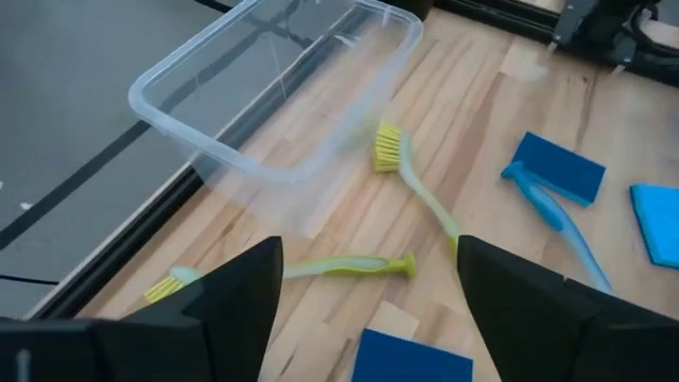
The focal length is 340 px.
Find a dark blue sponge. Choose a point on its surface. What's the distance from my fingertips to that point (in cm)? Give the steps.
Where the fingertips would meet: at (374, 254), depth ≈ 11.0 cm
Dark blue sponge: at (395, 360), depth ≈ 31.2 cm
Forward = object depth - fingertip depth = 31.2 - 11.0 = 20.2 cm
Right of the fingertips ≈ 3.8 cm
Down from the fingertips ≈ 13.2 cm
Distance = sqrt(forward^2 + right^2 + down^2) = sqrt(20.2^2 + 3.8^2 + 13.2^2) = 24.4 cm
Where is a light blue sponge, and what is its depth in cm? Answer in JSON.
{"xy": [654, 197], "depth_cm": 41.0}
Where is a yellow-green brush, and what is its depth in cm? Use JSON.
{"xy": [393, 159], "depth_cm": 41.4}
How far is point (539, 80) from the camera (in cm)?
54.2
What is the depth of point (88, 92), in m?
1.660
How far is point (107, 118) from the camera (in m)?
1.575
